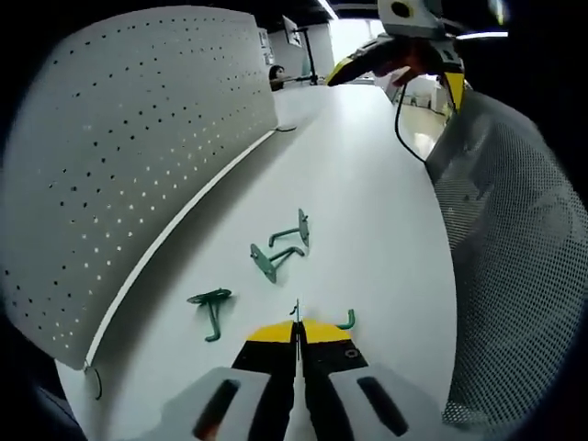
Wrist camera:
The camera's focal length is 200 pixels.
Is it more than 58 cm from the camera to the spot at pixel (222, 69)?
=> no
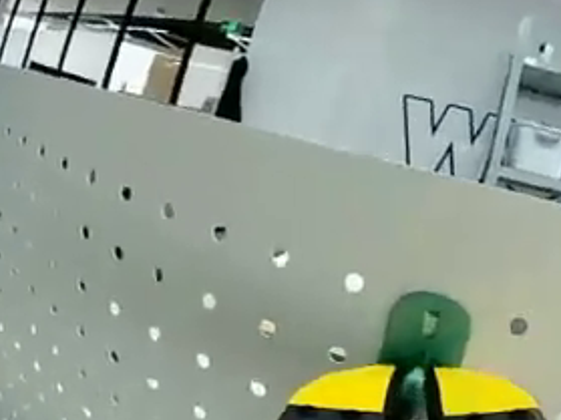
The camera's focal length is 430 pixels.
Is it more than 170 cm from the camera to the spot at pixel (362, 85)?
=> yes
